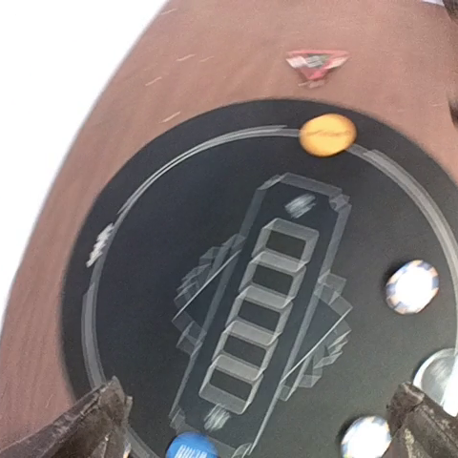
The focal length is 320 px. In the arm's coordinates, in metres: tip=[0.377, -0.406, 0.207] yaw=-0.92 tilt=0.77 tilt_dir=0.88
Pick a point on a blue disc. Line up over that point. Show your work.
Blue disc: pixel (189, 444)
Where the gripper would land: (301, 365)
Gap right in the picture ≈ -0.106 m
Gap up in the picture ≈ -0.084 m
Picture right, in the arm's axes = (cos(yaw), sin(yaw)) = (cos(-0.92), sin(-0.92)) = (0.606, -0.796)
Picture up, in the arm's axes = (-sin(yaw), cos(yaw)) = (0.796, 0.606)
Move = gap right × picture right + gap up × picture up = -0.106 × (0.606, -0.796) + (-0.084) × (0.796, 0.606) = (-0.131, 0.033) m
Target = tip + move = (0.377, -0.406) + (-0.131, 0.033) = (0.246, -0.373) m
Distance to move = √((-0.131)² + 0.033²) = 0.135 m
Lined up to begin with (within 0.02 m)? 0.135 ≥ 0.02, so no
